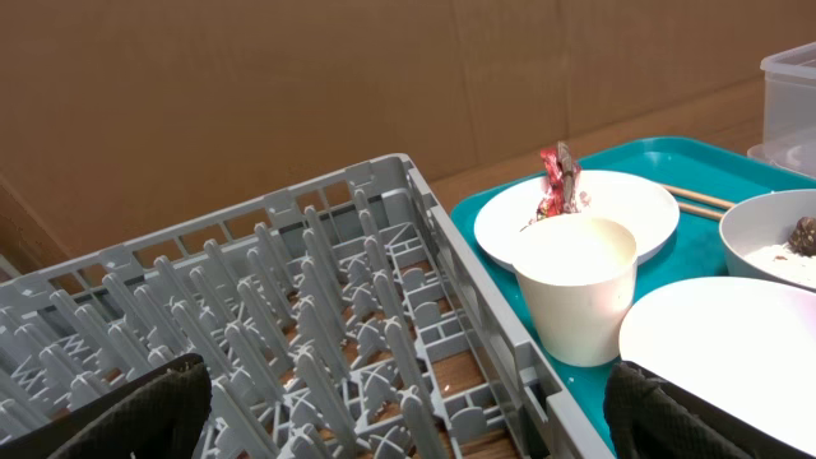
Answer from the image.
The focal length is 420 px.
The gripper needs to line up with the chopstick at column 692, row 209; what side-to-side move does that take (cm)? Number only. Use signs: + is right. 26.6
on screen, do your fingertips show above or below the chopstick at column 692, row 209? below
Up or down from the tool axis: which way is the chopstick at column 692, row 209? down
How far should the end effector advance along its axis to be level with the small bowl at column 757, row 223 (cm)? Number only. 20.9
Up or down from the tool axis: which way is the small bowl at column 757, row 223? down
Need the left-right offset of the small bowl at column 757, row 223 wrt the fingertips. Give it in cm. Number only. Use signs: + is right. 26.2
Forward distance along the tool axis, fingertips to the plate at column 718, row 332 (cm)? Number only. 12.3
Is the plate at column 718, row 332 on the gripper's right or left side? right
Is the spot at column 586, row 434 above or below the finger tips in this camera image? below
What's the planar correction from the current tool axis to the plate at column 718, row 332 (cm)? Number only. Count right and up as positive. [18.5, -9.0]
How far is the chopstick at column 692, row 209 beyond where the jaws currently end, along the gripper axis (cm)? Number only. 28.4
